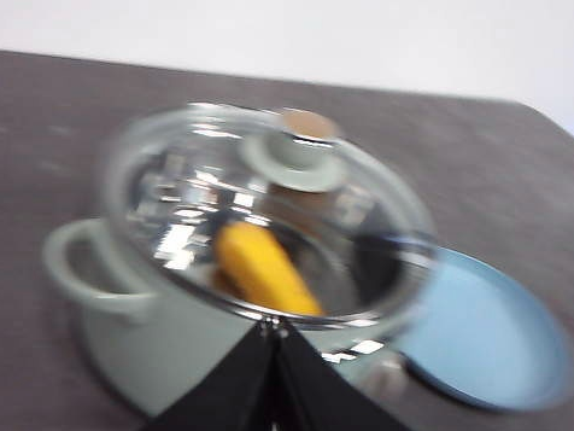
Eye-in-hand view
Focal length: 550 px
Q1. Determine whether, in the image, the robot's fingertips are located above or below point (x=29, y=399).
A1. In the image, the robot's fingertips are above point (x=29, y=399).

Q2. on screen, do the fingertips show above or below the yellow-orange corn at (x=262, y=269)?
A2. In the photo, the fingertips are below the yellow-orange corn at (x=262, y=269).

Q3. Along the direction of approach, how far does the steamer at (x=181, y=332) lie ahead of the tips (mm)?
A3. The steamer at (x=181, y=332): 150 mm.

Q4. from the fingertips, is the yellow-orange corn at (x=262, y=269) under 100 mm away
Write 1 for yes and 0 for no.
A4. 0

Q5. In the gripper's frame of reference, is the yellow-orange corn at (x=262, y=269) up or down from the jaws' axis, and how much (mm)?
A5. Move 102 mm down.

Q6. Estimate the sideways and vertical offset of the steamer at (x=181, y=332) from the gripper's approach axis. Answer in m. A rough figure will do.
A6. Go 0.05 m left and 0.09 m down.

